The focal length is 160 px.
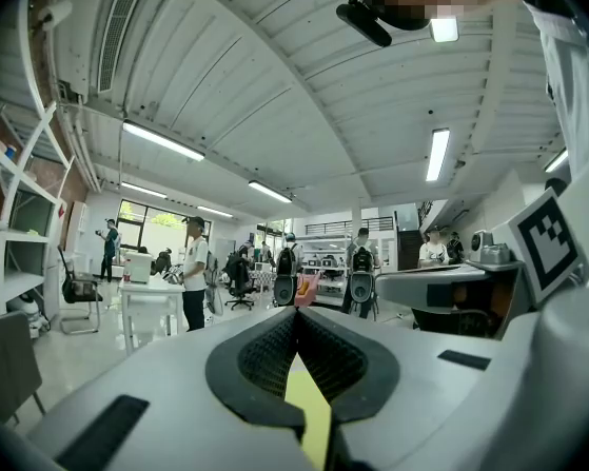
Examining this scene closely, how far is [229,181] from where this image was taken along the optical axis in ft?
12.001

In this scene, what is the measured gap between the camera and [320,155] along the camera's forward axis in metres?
2.666

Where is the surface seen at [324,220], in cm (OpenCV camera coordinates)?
(99.9, -49.9, 531.9)

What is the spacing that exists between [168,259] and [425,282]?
4.999 metres

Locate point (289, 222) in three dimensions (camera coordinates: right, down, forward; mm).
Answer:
(-181, -433, 5419)

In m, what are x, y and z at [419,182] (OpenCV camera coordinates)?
(3.008, -1.247, 3.131)

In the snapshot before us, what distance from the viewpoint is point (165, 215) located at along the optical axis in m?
4.633

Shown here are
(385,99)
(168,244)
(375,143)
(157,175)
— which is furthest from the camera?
(168,244)

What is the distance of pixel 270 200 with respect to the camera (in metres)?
4.773

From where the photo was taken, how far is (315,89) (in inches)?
55.82

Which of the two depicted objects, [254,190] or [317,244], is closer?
[254,190]

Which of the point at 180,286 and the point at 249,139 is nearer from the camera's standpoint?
the point at 180,286

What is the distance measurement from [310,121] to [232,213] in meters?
4.227

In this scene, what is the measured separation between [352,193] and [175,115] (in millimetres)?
4117

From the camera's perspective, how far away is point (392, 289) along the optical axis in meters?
0.140

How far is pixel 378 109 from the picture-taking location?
5.115 feet

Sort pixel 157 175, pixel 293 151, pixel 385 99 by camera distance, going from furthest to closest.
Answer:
pixel 157 175
pixel 293 151
pixel 385 99

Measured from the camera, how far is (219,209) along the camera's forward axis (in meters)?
5.166

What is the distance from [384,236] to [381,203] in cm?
207.6

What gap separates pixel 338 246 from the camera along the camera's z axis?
474.8 centimetres

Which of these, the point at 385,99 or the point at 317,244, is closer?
the point at 385,99

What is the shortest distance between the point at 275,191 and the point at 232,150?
49.91 inches

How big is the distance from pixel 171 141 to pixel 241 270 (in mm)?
2747
